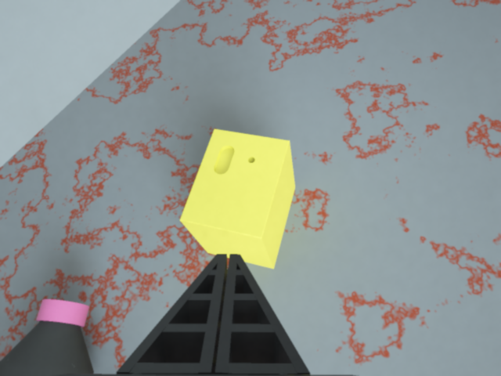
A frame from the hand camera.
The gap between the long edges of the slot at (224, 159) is 1 cm.
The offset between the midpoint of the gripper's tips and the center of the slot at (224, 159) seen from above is 9 cm.
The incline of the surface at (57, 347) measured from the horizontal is 48 deg.
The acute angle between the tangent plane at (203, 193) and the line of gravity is 90 deg.
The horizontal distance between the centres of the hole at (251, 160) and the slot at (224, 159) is 2 cm.
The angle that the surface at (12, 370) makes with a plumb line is 84 deg.
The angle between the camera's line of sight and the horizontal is 62 deg.
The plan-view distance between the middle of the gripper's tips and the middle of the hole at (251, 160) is 8 cm.
